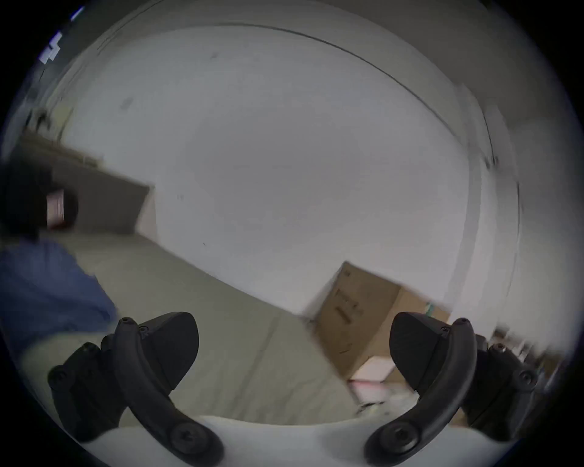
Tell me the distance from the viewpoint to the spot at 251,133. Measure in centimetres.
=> 106.6
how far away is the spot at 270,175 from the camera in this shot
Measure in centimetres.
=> 109.6
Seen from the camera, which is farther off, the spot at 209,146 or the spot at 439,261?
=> spot at 439,261
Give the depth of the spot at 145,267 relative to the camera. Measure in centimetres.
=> 64.0
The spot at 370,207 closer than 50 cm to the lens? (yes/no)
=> no
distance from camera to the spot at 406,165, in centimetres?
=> 121.3
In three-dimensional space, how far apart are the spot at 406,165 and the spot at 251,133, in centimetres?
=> 129.6
